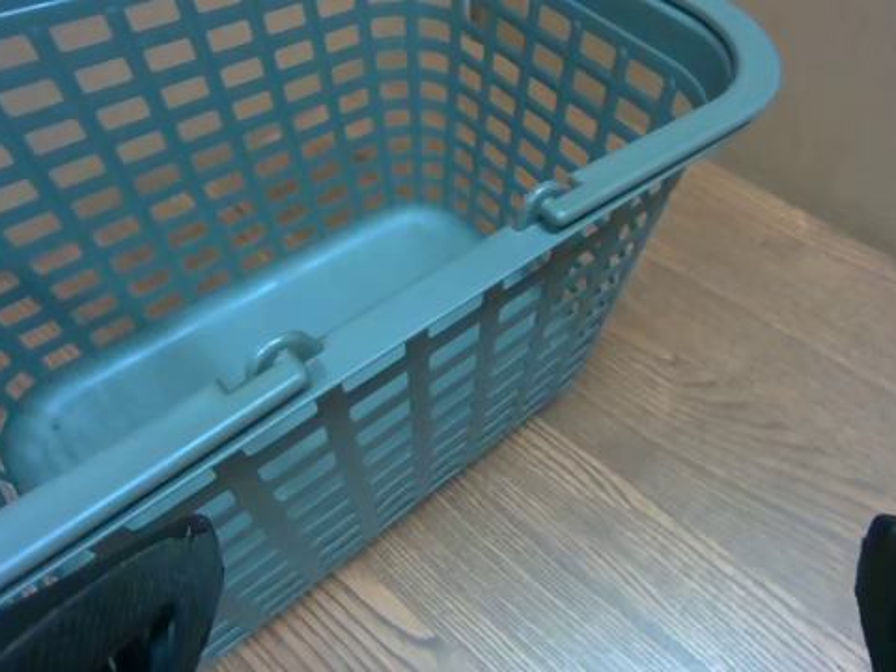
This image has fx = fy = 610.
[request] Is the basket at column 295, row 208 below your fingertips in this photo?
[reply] No.
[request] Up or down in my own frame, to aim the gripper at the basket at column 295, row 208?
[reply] Down.
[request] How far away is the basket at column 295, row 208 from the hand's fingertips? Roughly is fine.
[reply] Approximately 43 cm.
